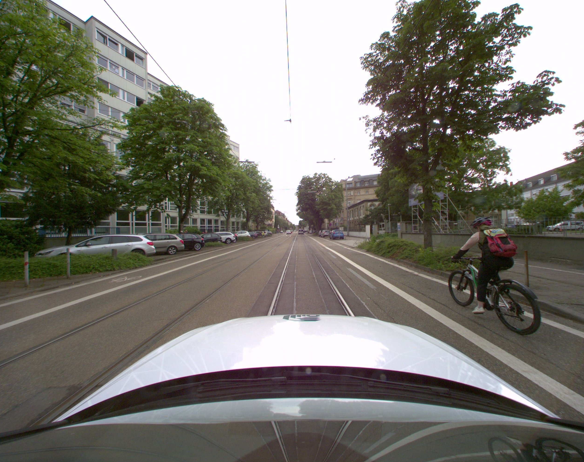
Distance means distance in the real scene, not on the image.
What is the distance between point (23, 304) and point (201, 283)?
3.75 m

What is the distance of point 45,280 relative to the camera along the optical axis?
25.8ft

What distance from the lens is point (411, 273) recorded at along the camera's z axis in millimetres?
7631

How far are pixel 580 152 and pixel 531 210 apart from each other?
30.2 metres

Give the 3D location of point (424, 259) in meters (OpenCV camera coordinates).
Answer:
(5.35, 1.12, 8.89)

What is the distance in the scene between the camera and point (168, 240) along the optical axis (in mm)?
15662

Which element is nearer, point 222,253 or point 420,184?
point 420,184

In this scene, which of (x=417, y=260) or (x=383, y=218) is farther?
(x=383, y=218)

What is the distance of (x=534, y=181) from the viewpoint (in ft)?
236

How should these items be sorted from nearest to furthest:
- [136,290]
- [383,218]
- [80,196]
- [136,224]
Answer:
[136,290], [80,196], [136,224], [383,218]

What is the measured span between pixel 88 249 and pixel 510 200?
3994 centimetres

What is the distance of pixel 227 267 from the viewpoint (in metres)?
9.47

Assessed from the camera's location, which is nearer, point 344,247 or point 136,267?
point 136,267

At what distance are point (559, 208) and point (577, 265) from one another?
58.1 metres

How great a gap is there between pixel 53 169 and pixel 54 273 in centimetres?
587

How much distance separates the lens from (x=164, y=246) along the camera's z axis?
15354mm

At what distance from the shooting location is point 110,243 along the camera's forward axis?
11750 mm

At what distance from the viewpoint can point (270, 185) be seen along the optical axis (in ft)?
154

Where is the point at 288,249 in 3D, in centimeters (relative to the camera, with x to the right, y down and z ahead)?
(-20, 141, 1698)

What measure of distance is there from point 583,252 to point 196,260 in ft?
52.1

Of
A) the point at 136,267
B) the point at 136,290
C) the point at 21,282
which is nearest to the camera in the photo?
the point at 136,290

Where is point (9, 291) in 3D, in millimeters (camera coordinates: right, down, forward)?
(-7875, 1652, 6560)

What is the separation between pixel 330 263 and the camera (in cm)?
989
